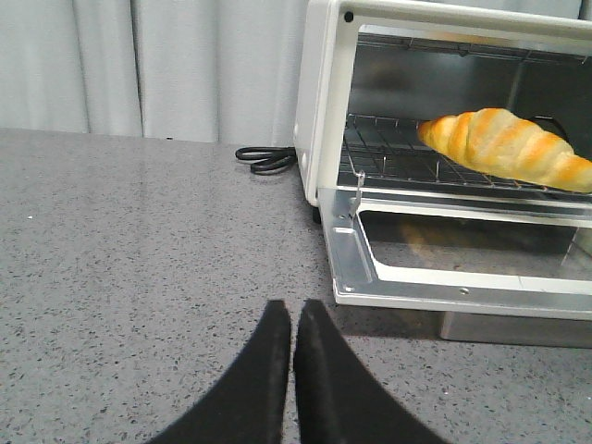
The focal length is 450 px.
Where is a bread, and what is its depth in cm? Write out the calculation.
Location: (492, 142)
Endpoints: (500, 177), (515, 116)
Apparent span = sqrt((515 - 500)^2 + (177 - 116)^2) = 63 px
Actual span ≈ 5.5 cm
Depth = focal length * actual span / apparent span = 450 * 5.5 / 63 = 39.3 cm
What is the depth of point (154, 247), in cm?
37.3
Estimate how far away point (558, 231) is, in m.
0.472
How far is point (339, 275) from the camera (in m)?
0.294
